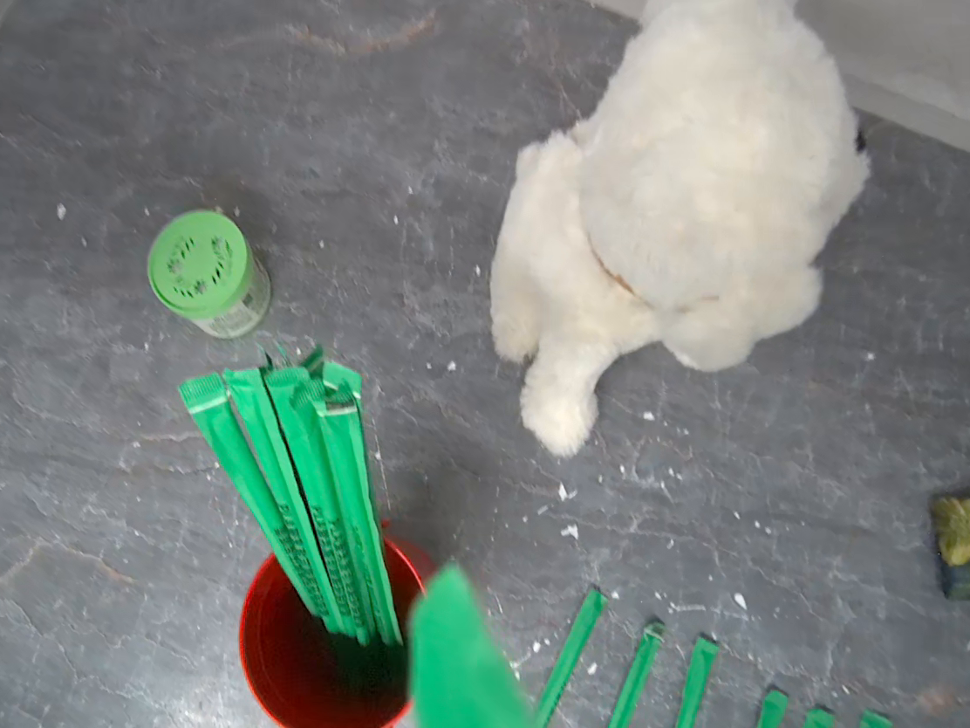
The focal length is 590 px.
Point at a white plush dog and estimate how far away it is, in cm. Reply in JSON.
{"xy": [683, 184], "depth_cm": 21.0}
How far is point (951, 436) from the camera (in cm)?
37.8
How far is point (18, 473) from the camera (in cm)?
42.2
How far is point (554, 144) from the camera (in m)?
0.334
